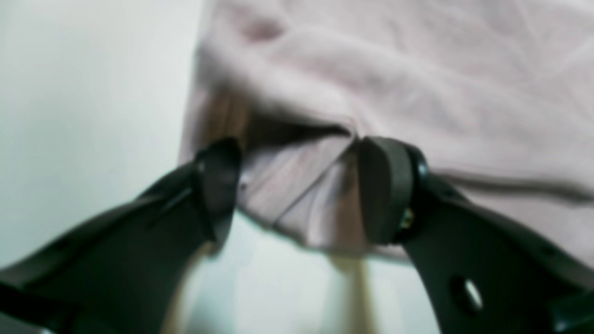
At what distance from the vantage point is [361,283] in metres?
0.13

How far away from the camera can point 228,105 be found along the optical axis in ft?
0.39

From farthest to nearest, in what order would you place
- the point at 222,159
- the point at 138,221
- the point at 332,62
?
the point at 332,62
the point at 222,159
the point at 138,221

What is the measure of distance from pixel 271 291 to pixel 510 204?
145mm

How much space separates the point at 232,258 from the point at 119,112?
88 millimetres

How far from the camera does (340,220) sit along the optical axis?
12.2cm

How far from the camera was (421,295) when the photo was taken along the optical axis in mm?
137

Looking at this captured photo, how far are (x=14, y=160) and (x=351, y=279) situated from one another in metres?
0.17

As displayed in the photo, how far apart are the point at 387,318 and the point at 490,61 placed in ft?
0.57

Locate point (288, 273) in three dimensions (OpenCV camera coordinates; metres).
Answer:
(-0.007, 0.052, 0.125)

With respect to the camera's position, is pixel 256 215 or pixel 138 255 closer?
pixel 138 255

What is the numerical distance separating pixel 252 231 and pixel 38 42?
0.446 feet

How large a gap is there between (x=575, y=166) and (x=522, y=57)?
8.0cm

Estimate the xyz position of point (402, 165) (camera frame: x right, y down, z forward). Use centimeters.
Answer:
(3.2, -0.1, 8.0)

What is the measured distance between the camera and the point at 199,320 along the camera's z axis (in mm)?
114

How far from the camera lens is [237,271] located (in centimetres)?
12.0

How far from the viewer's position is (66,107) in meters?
0.12

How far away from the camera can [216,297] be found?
0.12 metres

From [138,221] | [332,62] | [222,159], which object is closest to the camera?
[138,221]

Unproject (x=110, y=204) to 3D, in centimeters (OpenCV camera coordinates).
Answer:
(-8.7, 1.6, 11.3)

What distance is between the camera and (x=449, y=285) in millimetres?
71
